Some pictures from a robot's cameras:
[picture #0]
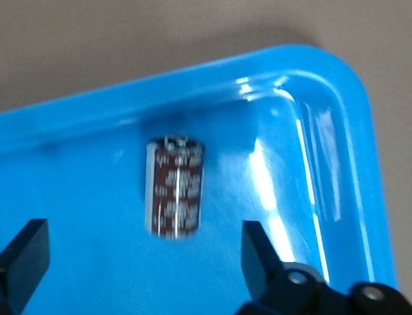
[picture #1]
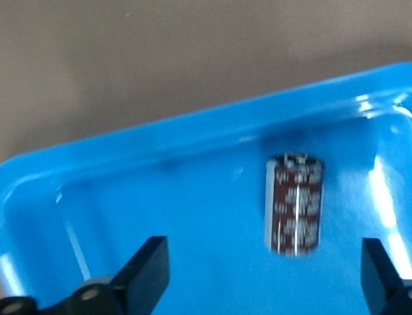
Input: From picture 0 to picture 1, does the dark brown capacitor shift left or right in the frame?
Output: right
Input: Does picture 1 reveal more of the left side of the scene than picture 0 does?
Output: yes
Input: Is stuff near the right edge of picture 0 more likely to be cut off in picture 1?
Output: yes
